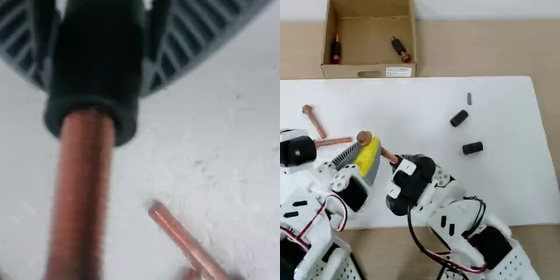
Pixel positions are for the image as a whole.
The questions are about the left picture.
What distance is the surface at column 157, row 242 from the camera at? 21.3 cm or so.
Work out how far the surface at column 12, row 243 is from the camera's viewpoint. That's 20.8 cm.
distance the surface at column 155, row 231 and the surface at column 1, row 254 11.7 cm
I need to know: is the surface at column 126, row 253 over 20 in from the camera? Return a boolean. false
